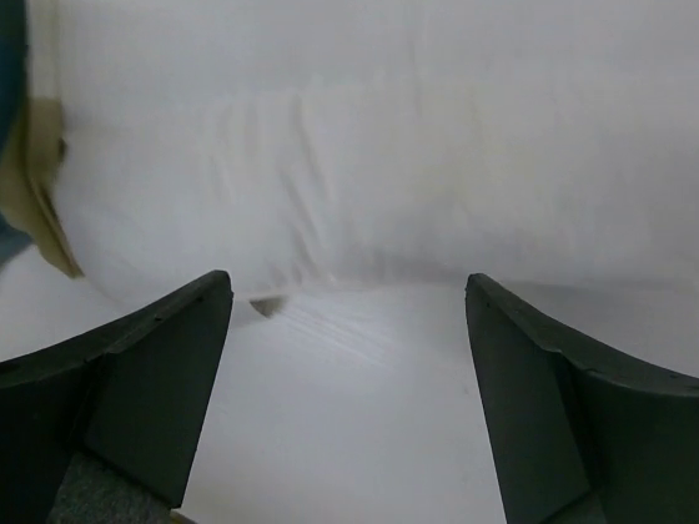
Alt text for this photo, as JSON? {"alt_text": "Two dark gripper fingers over a white surface with a large piece of white fabric"}
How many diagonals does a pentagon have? A pentagon has five diagonals.
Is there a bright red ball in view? No, there is no bright red ball in view.
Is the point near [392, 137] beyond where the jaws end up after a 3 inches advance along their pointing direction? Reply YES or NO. YES
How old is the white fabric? I can't tell the fabric's age from the photo.
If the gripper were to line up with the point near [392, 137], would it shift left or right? Right
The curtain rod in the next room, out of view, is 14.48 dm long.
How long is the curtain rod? 14.48 dm
